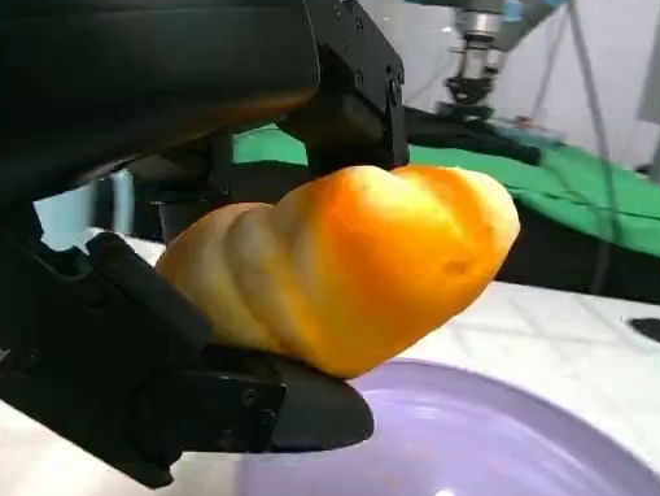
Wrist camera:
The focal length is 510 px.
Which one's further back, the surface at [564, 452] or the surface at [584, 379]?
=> the surface at [584, 379]
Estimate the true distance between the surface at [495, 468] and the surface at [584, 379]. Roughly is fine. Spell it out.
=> six inches
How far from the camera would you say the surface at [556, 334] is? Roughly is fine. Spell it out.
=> eighteen inches
